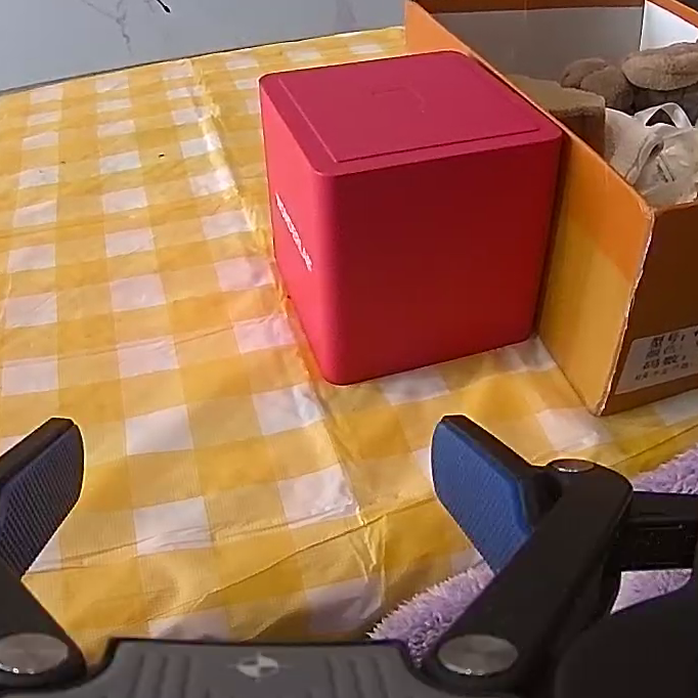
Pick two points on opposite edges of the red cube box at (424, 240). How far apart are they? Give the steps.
Actual span ≈ 15.6 cm
Opposite edges: (399, 57), (441, 361)
Span in the image = √((441 - 399)² + (361 - 57)²) = 307 px
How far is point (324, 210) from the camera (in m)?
0.308
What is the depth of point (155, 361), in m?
0.381
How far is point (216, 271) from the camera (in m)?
0.440
